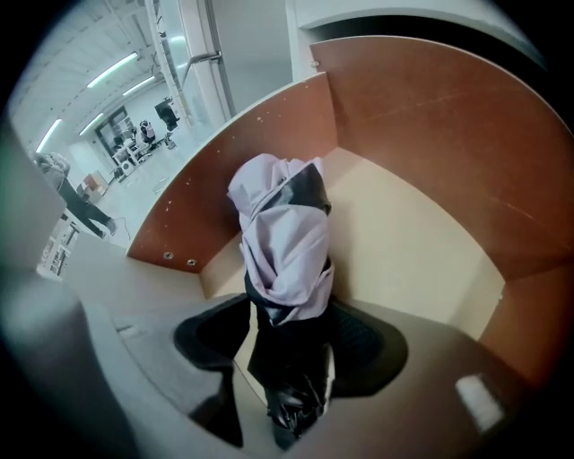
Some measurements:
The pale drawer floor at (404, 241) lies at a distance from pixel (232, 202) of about 0.174 m.
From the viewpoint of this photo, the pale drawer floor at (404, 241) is 0.104 m away.
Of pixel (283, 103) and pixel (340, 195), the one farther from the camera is pixel (340, 195).
